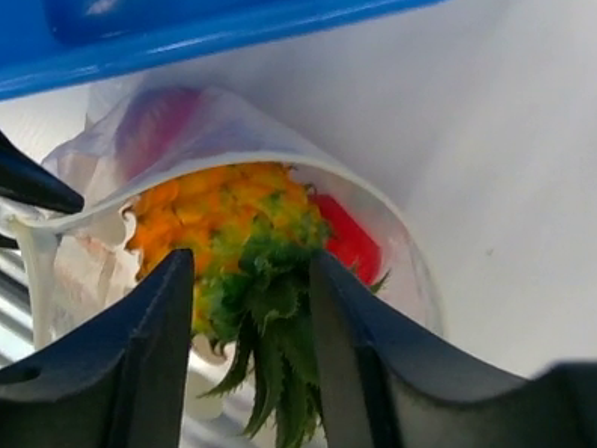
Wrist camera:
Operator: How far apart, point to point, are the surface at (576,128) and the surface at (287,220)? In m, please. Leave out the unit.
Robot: 0.264
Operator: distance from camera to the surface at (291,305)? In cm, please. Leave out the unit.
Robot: 25.9
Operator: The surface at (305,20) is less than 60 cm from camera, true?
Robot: Yes.
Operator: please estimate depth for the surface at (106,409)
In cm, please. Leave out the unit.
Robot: 6.5
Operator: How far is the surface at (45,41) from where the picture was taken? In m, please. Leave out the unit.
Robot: 0.386
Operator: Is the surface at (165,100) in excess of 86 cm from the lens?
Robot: No.
